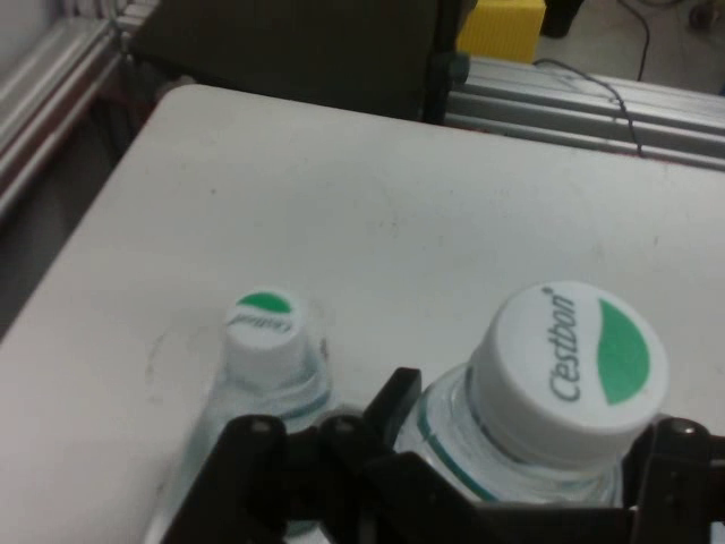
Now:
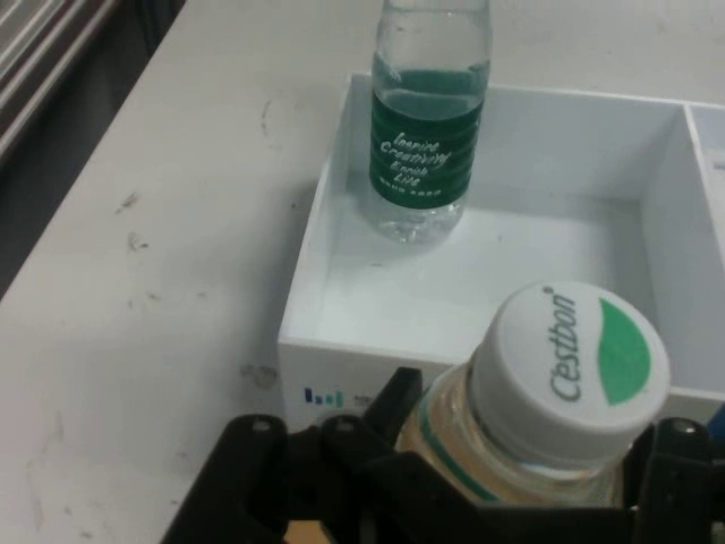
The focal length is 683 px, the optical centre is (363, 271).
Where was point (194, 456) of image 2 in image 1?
out of view
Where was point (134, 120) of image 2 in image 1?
[10, 357]
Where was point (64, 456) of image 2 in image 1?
out of view
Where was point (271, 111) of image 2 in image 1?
[160, 349]
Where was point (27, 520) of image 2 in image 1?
out of view
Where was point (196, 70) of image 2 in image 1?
[92, 288]
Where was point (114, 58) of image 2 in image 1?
[67, 176]
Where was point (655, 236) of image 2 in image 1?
out of view
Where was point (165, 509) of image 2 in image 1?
out of view
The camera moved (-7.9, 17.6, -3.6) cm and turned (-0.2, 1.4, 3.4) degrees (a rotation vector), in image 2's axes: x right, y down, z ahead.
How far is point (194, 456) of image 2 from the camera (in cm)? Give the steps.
Match in image 1: out of view, so can't triangulate
Estimated depth ≈ 32.7 cm
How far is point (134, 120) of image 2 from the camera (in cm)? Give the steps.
Match in image 1: (10, 357)
Lens distortion: small
With the camera's turn undone = (10, 357) rotated by (0.2, -1.4, -3.4) degrees = (-5, 377)
Disparity in y = 377 - 120 = 257 px
Pixels from centre = 377 - 271 = 106 px
Depth = (focal length * move down - pixels from centre * move ahead) / disparity = (683 * 17.6 - 106 * (-3.6)) / 257 = (12020.8 - (-381.6)) / 257 = 12402.4 / 257 = 48.3 cm
